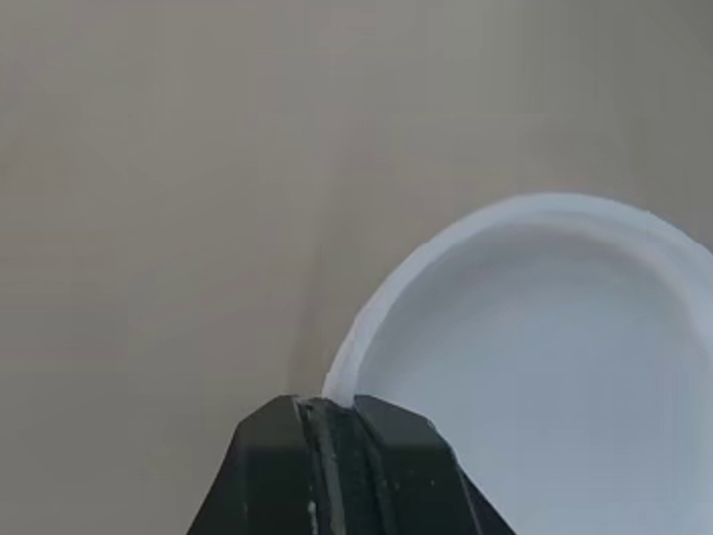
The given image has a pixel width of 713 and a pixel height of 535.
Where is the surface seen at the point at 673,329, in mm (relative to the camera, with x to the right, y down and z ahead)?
(46, 9, 122)

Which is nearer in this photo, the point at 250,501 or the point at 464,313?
the point at 250,501

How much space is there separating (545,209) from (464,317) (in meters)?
0.018

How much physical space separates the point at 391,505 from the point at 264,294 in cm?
4.3

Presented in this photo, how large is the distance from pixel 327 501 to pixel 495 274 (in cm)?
5.3

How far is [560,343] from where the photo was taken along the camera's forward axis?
4.57 inches

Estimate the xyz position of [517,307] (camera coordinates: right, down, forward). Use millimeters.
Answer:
(22, 6, 113)

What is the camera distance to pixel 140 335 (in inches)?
3.75

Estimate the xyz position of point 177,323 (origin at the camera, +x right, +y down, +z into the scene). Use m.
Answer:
(-0.022, 0.007, 0.097)

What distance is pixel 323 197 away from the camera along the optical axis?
0.108 m

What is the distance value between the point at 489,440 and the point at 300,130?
0.050 meters

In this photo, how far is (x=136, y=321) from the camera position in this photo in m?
0.095

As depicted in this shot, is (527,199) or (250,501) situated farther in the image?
(527,199)

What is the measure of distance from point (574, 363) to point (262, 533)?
6.7 centimetres

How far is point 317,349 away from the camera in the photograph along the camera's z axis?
0.105 metres

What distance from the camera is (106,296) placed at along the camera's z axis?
3.72 inches

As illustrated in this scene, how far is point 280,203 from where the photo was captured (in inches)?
4.15

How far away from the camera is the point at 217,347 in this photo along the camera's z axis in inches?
3.90

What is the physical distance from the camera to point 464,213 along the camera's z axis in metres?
0.119

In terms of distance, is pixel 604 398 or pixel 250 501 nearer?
pixel 250 501
